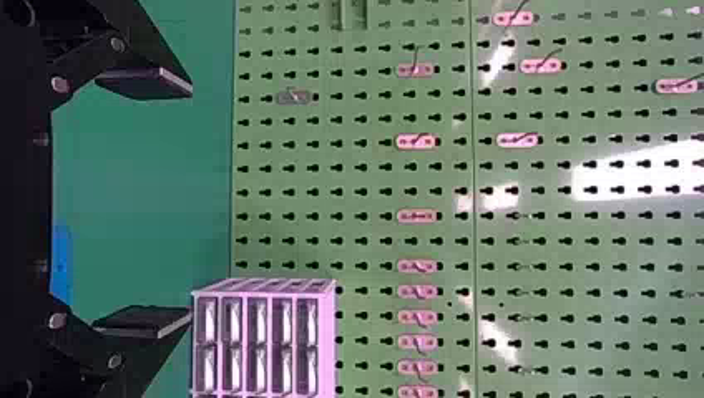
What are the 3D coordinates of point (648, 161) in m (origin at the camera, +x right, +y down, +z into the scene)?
(0.580, -0.078, 0.692)

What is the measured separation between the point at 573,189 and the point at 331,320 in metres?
0.532

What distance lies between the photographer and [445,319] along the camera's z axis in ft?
2.310

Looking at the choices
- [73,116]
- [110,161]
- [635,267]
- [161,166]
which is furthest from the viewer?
[635,267]

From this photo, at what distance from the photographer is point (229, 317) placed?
1.903ft

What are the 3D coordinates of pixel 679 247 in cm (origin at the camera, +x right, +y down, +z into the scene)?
(62.4, 8.8, 67.3)

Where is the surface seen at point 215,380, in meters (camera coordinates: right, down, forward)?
(-0.221, 0.292, 0.578)

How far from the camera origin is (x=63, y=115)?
0.358 meters

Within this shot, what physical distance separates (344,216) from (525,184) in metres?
0.363

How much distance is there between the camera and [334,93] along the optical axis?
29.27 inches

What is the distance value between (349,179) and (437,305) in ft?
1.005

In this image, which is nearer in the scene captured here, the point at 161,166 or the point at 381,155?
the point at 161,166

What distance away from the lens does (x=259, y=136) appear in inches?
29.63

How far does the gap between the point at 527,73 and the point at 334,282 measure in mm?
567

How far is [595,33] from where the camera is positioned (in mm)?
706

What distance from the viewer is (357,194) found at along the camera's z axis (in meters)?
0.761

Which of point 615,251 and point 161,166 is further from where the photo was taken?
point 615,251

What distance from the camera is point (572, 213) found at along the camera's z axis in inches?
27.29

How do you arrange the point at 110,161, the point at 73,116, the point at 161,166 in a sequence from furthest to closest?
the point at 161,166
the point at 110,161
the point at 73,116

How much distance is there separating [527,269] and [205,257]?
0.609 m

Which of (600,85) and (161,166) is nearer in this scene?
(161,166)

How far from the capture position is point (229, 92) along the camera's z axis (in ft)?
2.455

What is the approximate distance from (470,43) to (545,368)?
2.204ft
